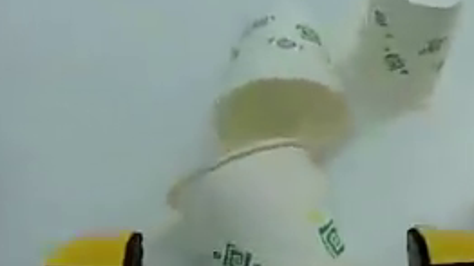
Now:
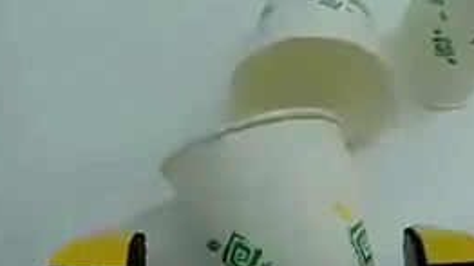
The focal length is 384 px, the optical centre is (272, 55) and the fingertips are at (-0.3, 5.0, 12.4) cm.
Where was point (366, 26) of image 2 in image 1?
[320, 57]
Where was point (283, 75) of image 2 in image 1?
[253, 108]
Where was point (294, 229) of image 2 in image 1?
[277, 235]
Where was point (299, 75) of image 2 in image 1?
[267, 107]
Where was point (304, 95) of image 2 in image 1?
[274, 123]
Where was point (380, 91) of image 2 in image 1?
[337, 111]
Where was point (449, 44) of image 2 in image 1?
[398, 58]
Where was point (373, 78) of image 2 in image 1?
[330, 103]
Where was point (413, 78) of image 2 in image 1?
[371, 90]
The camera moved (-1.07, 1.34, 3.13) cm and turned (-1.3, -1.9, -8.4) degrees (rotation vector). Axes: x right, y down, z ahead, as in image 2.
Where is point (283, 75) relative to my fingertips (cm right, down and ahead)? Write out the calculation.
In image 1: (253, 108)
Lens distortion: small
Corrected for the turn = (253, 108) rotated by (1.3, 1.9, 8.4) degrees = (259, 97)
Parallax in x = 259 − 283 = -24 px
Pixels from centre = 259 − 272 = -13 px
Depth = (focal length × move right − pixels from centre × move ahead) / parallax = (384 × (-1.07) − (-13) × 3.13) / (-24) = (-410.88 − (-40.69)) / (-24) = -370.19 / (-24) = 15.4 cm
Right of the camera = (x − centre x) × depth / focal length = (283 − 272) × 15.4 / 384 = 0.4 cm
Down from the camera = (y − centre y) × depth / focal length = (75 − 55) × 15.4 / 384 = 0.8 cm
From the fingertips = (right, down, depth) − fingertips = (0.4, 0.8, 15.4) − (-0.3, 5.0, 12.4) = (0.7, -4.2, 3.0) cm
Is that point where the fingertips would close? no
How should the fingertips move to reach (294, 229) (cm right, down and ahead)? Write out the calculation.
In image 1: (277, 235)
Lens distortion: too large to triangulate
Estimated depth ≈ 10.4 cm
Right of the camera ≈ 0.7 cm
Down from the camera ≈ 5.1 cm
From the fingertips = (right, down, depth) − fingertips = (0.7, 5.1, 10.4) − (-0.3, 5.0, 12.4) = (1.0, 0.1, -2.0) cm
Is that point where the fingertips would close? yes
